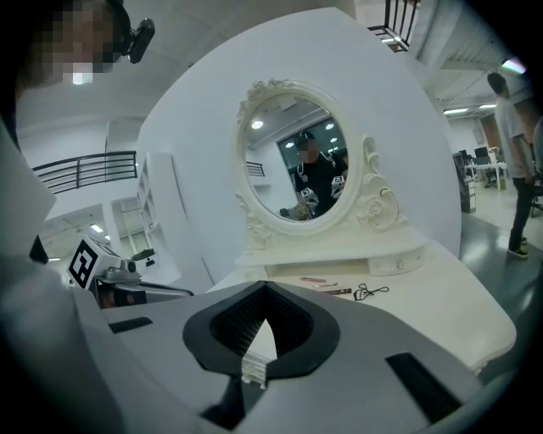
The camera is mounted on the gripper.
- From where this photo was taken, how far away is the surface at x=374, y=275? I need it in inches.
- The surface at x=374, y=275 sits about 12.2 in away.
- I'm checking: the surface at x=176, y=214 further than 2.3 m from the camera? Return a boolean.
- false
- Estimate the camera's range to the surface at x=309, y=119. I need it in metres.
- I'd say 0.424 m.
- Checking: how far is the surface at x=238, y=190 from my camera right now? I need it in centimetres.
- I'd say 62.3 cm.
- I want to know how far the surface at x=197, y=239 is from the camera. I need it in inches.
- I'd estimate 42.3 in.
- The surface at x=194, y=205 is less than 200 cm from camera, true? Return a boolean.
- true
